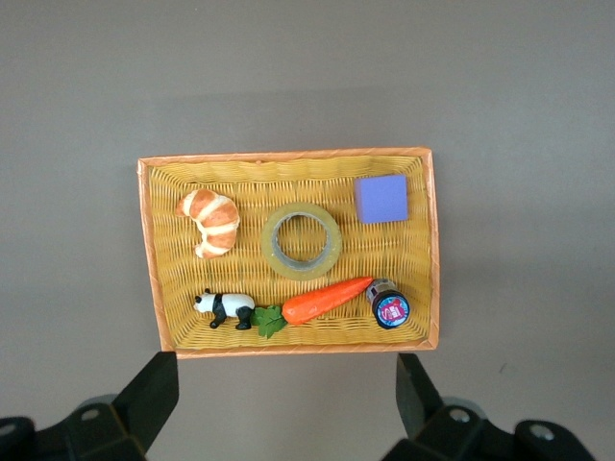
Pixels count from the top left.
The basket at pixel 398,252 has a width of 27.8 cm.
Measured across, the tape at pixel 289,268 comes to 11.2 cm.
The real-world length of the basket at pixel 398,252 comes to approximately 39.6 cm.
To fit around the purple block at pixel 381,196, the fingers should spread 6.8 cm.
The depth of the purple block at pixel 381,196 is 49.8 cm.
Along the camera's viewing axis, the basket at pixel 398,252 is 56.5 cm out.
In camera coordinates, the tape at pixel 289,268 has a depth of 52.4 cm.
